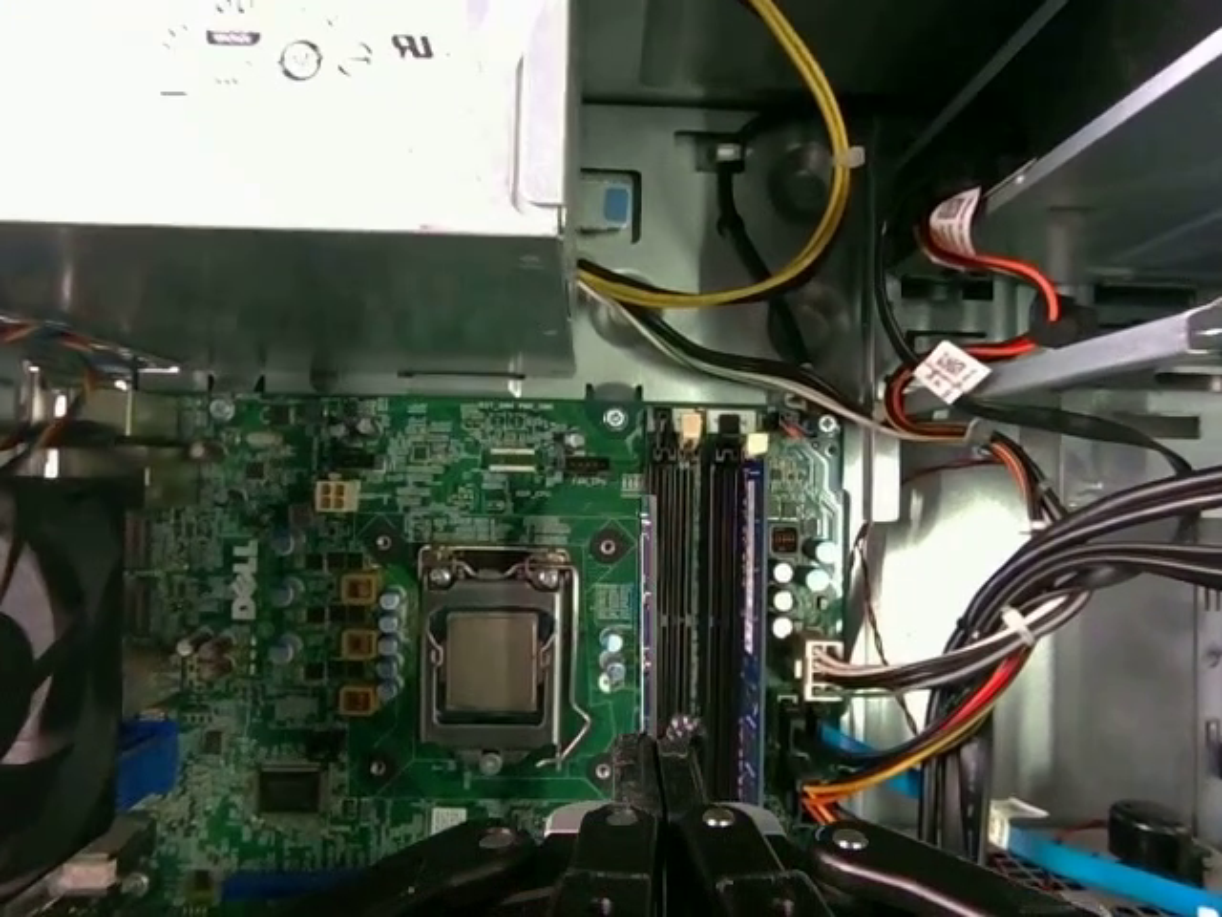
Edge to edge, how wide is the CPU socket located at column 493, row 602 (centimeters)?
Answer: ~4.7 centimeters
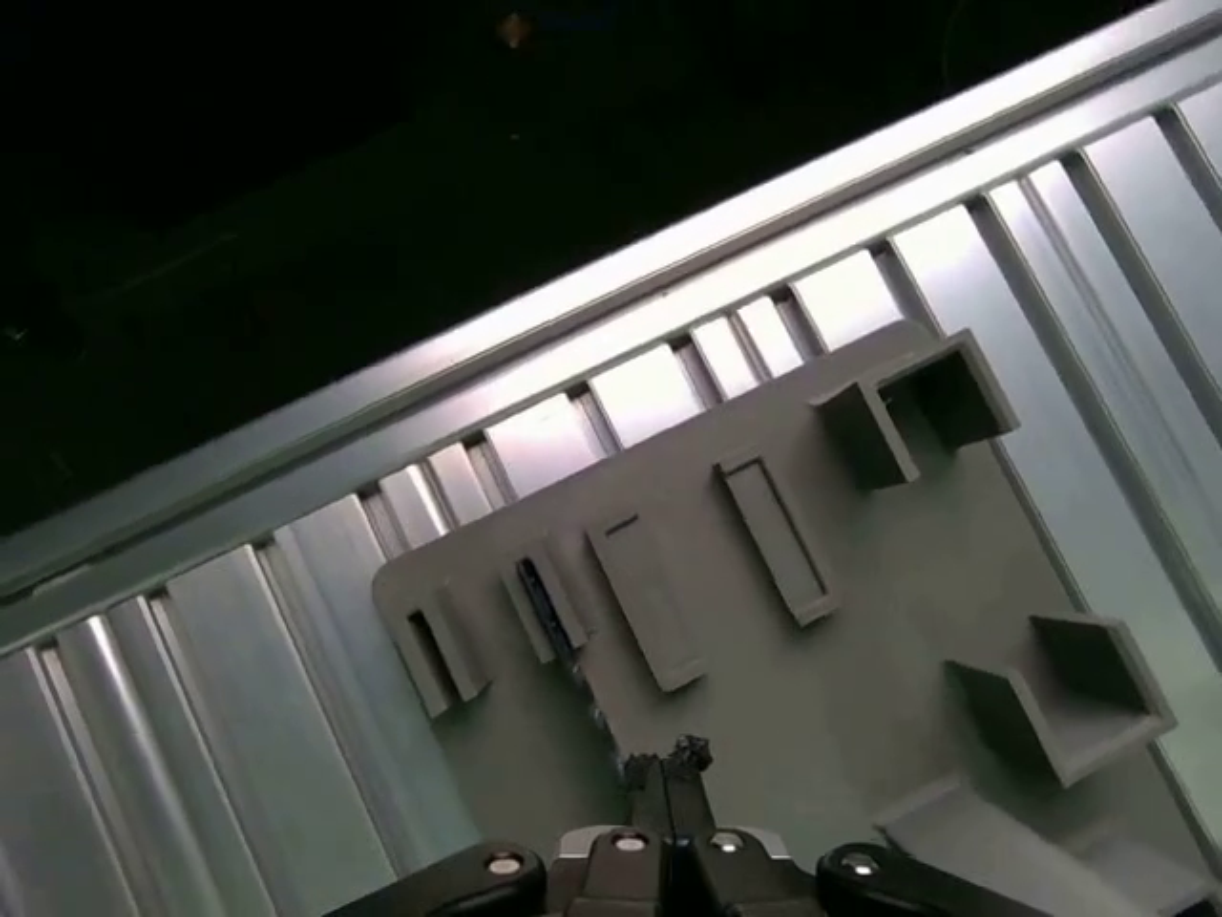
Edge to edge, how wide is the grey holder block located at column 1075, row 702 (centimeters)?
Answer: ~5.2 centimeters
